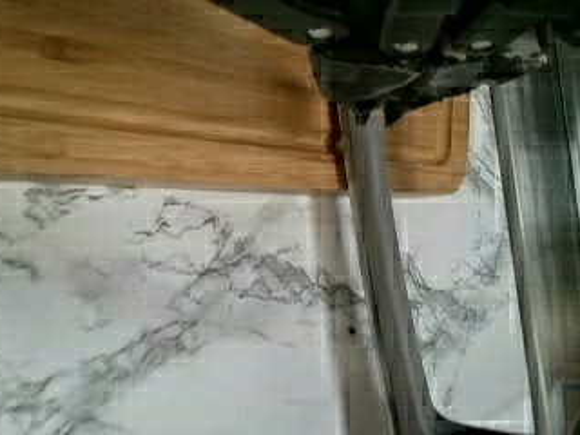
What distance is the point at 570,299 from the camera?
0.352m

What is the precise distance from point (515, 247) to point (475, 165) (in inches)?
2.42

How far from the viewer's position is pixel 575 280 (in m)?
0.349

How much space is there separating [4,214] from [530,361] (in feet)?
1.055

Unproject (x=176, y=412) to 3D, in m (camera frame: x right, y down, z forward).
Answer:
(-0.040, 0.069, 0.199)

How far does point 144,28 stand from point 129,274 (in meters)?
0.083

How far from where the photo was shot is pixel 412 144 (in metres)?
0.270

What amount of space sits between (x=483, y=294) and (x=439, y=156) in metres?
0.099

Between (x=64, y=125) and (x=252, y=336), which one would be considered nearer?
(x=64, y=125)

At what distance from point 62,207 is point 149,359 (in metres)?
0.060

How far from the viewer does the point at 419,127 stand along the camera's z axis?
275 mm

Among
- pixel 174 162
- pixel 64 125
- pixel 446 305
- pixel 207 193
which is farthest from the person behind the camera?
pixel 446 305

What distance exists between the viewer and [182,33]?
0.193 metres

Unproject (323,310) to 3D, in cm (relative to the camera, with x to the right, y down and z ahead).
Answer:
(1.5, 4.1, 24.9)

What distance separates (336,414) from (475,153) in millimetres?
182

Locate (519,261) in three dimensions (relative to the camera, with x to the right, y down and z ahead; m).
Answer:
(0.145, 0.028, 0.360)

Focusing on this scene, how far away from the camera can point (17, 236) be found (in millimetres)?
169

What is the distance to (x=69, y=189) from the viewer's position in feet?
0.593

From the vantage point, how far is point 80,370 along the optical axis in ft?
0.586

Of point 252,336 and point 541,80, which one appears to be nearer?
point 252,336

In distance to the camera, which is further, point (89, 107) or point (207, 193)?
point (207, 193)

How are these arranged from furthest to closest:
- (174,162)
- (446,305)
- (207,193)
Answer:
(446,305) > (207,193) > (174,162)

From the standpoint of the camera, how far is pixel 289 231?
0.786 ft
